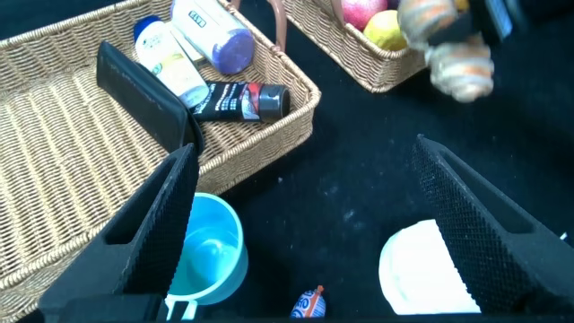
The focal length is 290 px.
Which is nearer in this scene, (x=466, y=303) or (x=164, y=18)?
(x=466, y=303)

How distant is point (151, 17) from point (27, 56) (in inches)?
6.55

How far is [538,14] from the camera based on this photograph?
0.227 metres

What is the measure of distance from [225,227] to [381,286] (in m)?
0.167

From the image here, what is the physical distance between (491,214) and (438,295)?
0.247 metres

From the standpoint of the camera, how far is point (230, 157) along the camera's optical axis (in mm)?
289

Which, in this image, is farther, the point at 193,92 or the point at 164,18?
the point at 164,18

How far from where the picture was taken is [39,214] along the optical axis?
0.312 meters

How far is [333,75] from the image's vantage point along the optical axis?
43.5cm

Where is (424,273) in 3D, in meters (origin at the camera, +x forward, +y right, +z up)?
(0.287, 0.143, -0.113)

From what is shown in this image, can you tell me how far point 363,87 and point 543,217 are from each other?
0.266 meters

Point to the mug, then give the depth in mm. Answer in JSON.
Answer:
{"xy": [211, 256], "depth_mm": 300}

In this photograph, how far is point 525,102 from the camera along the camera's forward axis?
0.414 meters

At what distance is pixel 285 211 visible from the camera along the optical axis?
0.327 meters

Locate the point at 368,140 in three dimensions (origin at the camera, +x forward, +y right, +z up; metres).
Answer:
(0.375, 0.112, 0.026)

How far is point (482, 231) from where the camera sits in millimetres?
78

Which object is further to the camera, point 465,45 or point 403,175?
point 403,175

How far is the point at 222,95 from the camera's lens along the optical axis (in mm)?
368
